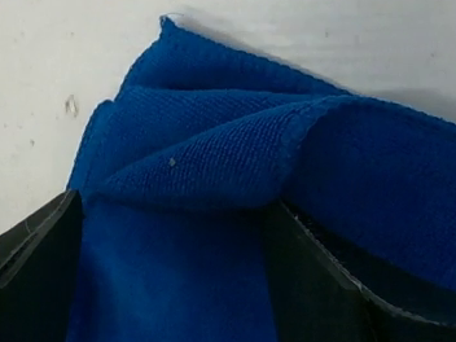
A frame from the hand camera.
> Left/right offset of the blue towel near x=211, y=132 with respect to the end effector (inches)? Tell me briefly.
About 0.5 inches right, I think.
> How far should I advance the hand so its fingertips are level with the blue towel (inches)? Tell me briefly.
0.4 inches along the approach axis.
